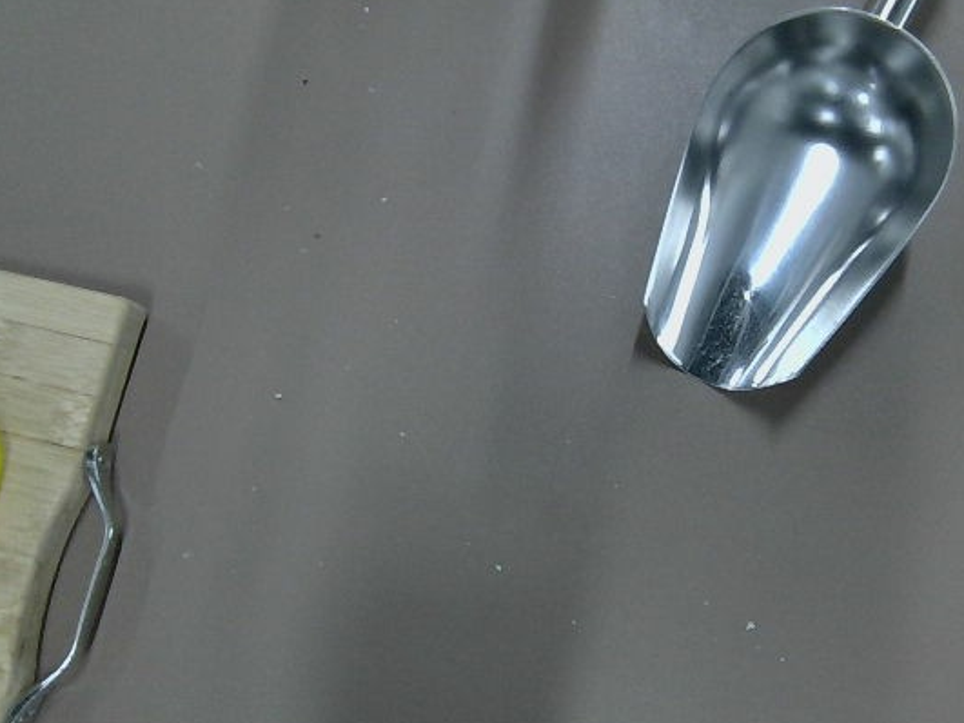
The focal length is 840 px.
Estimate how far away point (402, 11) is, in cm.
38.1
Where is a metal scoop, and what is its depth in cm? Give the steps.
Location: (816, 162)
Edge pixels: (703, 107), (906, 242)
Size in pixels = sqrt((906 - 703)^2 + (242 - 107)^2) = 244 px
True size ≈ 9.4 cm
Distance = focal length * true size / size in pixels = 840 * 9.4 / 244 = 32.4 cm
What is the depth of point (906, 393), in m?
0.344
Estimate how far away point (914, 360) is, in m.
0.346
